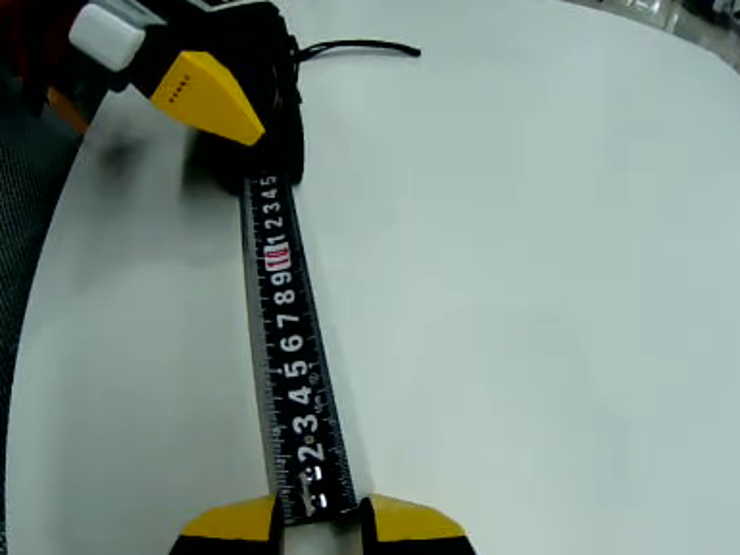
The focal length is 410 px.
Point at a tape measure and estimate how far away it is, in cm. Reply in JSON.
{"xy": [304, 446], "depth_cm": 12.2}
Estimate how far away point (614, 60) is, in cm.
31.0
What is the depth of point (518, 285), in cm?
16.6
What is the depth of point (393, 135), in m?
0.225
